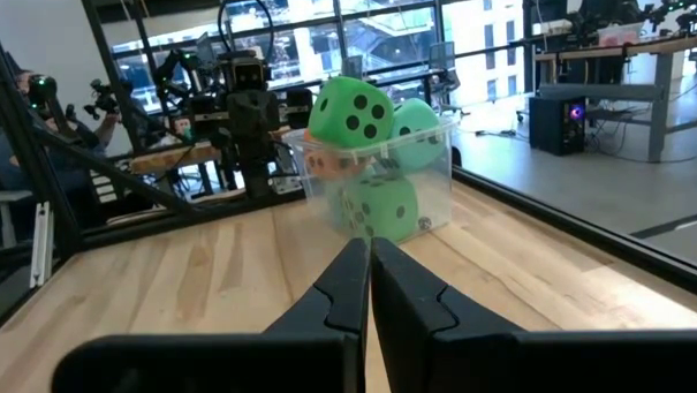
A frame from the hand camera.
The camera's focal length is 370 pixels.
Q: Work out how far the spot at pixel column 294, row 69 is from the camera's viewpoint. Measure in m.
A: 4.76
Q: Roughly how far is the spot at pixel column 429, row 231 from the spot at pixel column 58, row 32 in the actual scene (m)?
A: 4.46
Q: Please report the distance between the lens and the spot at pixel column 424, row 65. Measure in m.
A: 5.02
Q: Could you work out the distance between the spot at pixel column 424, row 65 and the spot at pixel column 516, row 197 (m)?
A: 4.86
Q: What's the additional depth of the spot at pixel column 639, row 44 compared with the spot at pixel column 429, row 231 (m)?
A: 2.15
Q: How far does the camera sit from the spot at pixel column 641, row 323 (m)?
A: 0.32
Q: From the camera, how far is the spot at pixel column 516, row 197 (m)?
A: 0.57
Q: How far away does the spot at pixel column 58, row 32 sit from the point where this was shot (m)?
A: 3.50
